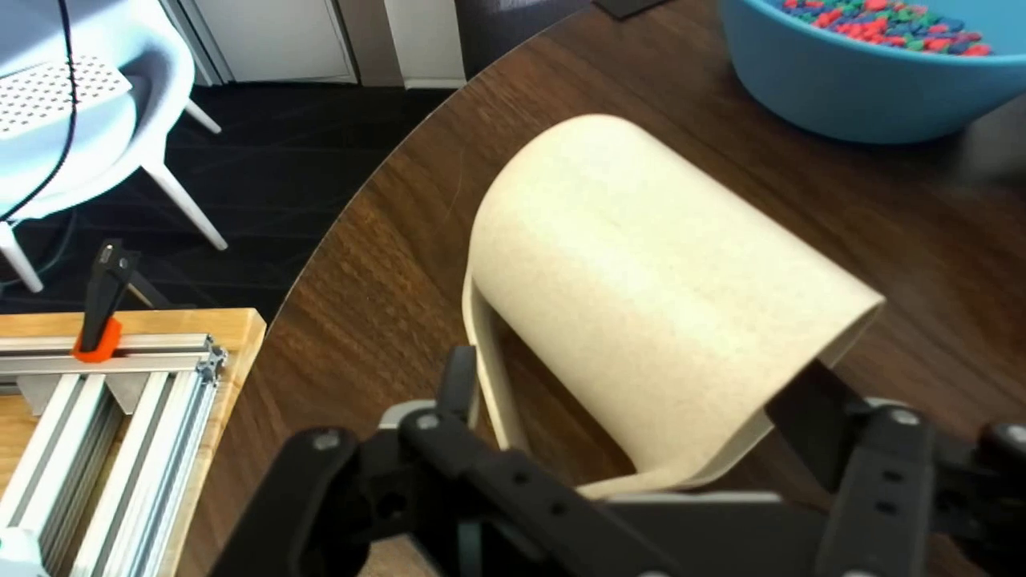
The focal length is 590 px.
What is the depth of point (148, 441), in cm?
42.5
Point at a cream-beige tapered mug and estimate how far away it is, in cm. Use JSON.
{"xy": [675, 305], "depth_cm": 14.0}
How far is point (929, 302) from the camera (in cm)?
21.9
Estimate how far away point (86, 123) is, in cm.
128.7
